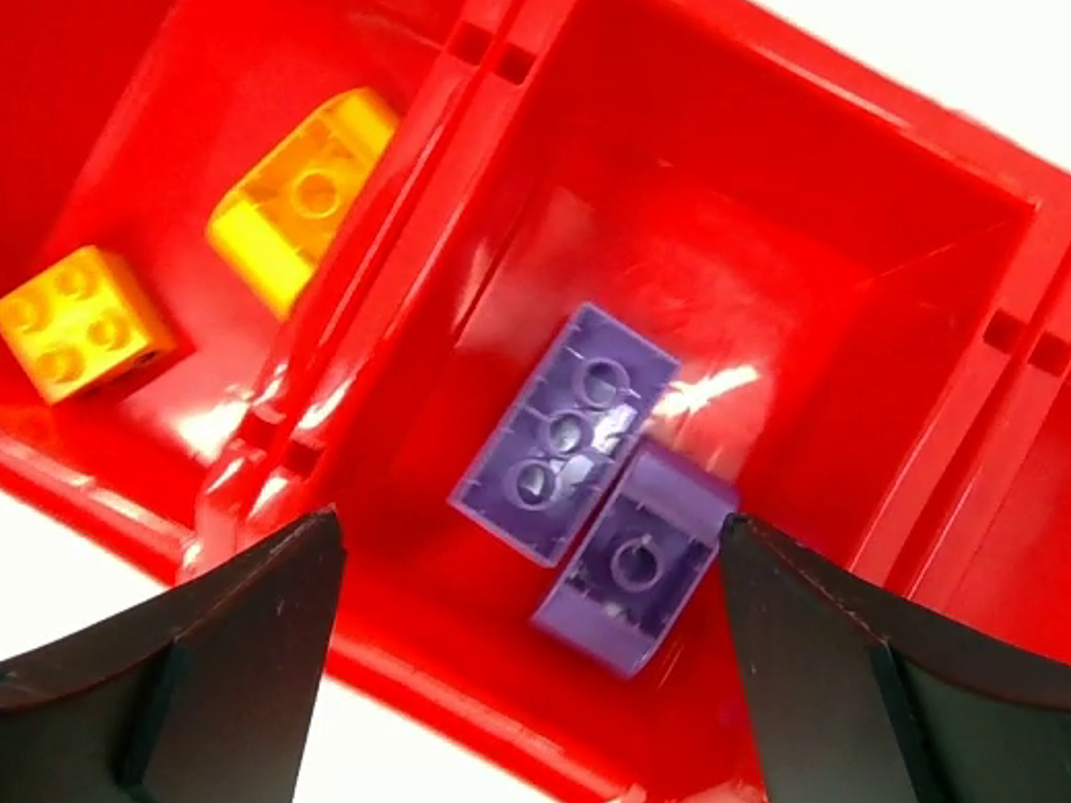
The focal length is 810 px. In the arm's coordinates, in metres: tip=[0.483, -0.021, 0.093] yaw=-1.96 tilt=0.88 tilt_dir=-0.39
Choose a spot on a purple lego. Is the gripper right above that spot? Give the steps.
Purple lego: pixel (530, 489)
Going straight down, the gripper lands at: (531, 505)
Gap right in the picture ≈ -0.001 m
Gap up in the picture ≈ 0.004 m
Picture right, in the arm's axes = (cos(yaw), sin(yaw)) = (cos(-1.96), sin(-1.96)) = (-0.379, -0.925)
Picture up, in the arm's axes = (-sin(yaw), cos(yaw)) = (0.925, -0.379)
Move = gap right × picture right + gap up × picture up = -0.001 × (-0.379, -0.925) + 0.004 × (0.925, -0.379) = (0.004, -0.001) m
Target = tip + move = (0.483, -0.021) + (0.004, -0.001) = (0.487, -0.022) m
Distance to move = √(0.004² + (-0.001)²) = 0.004 m
Lined up (within 0.02 m)? 0.004 < 0.02, so yes
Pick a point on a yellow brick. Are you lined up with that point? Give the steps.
Yellow brick: pixel (77, 324)
Going straight down, the gripper lands at: (531, 505)
Gap right in the picture ≈ -0.121 m
Gap up in the picture ≈ 0.049 m
Picture right, in the arm's axes = (cos(yaw), sin(yaw)) = (cos(-1.96), sin(-1.96)) = (-0.379, -0.925)
Picture up, in the arm's axes = (-sin(yaw), cos(yaw)) = (0.925, -0.379)
Move = gap right × picture right + gap up × picture up = -0.121 × (-0.379, -0.925) + 0.049 × (0.925, -0.379) = (0.091, 0.093) m
Target = tip + move = (0.483, -0.021) + (0.091, 0.093) = (0.574, 0.072) m
Distance to move = √(0.091² + 0.093²) = 0.130 m
Lined up (within 0.02 m)? 0.130 ≥ 0.02, so no
